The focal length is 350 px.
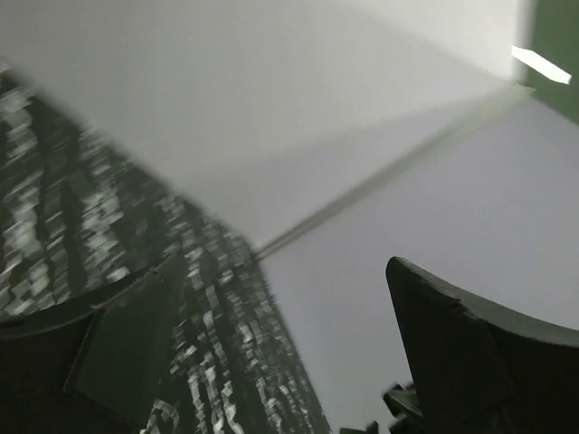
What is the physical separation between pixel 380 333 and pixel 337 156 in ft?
1.607

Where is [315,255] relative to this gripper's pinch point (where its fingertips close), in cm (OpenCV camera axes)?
(7.6, 8.8, 92.5)

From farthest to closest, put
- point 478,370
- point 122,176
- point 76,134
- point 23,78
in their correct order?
point 122,176 > point 76,134 > point 23,78 > point 478,370

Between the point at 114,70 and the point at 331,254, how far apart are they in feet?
2.367

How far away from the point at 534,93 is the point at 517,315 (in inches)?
47.11

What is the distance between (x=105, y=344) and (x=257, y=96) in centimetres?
70.9

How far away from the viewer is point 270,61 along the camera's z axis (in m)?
0.688

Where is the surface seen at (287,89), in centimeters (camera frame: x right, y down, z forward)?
(-0.8, -28.1, 75.2)

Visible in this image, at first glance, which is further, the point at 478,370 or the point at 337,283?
the point at 337,283

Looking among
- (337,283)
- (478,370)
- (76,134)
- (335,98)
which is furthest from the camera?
(337,283)

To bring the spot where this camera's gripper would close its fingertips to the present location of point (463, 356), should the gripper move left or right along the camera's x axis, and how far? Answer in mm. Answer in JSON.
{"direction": "right", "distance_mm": 45}

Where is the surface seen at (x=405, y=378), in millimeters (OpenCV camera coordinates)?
(276, 380, 841)

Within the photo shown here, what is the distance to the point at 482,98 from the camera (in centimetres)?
106.3

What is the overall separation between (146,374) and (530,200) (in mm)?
1037

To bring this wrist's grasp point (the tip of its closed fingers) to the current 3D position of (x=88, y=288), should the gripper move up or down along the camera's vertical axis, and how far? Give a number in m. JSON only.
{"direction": "down", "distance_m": 0.064}

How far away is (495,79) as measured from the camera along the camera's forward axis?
3.389 ft

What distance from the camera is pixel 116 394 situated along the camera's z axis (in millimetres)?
92

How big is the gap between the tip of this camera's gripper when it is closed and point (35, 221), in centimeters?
40.5

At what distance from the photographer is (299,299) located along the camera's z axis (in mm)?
1035

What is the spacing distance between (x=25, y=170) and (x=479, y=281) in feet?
3.074

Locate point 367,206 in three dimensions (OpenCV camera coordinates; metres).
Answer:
(0.233, -0.042, 1.072)

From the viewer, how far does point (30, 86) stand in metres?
0.544

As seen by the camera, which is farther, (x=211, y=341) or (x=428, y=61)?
(x=428, y=61)

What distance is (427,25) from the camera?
2.571 feet

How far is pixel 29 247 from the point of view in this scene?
15.13 inches

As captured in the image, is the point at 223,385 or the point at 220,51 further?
the point at 220,51

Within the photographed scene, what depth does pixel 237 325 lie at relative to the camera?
70.6cm
